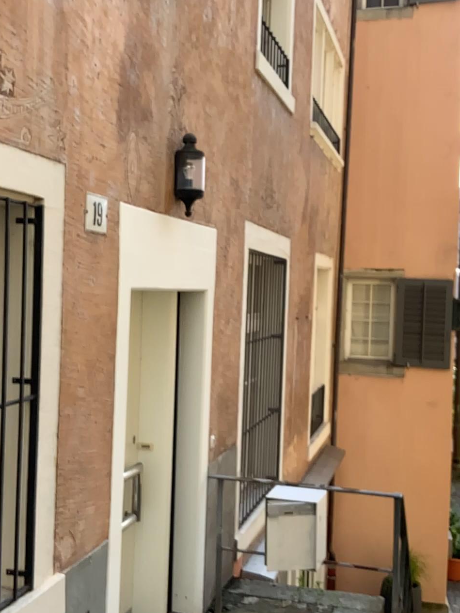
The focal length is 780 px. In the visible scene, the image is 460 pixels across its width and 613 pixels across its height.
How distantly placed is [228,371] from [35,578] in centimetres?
230

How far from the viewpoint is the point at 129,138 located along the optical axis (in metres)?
3.54

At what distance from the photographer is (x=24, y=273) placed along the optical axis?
285cm

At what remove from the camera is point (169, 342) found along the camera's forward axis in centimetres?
467

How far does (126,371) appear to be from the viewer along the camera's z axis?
13.8 ft

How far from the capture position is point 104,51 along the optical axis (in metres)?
3.27

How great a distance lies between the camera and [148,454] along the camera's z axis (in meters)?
4.60

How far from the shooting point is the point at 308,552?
4.47m

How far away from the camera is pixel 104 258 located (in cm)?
332

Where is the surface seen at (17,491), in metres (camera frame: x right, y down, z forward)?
(-0.78, 0.67, 2.87)

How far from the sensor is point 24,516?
2.87 m

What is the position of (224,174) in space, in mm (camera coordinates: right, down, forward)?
(-34, -819, 4872)

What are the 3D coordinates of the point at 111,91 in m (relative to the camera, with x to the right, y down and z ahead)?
(-0.50, -0.92, 3.34)
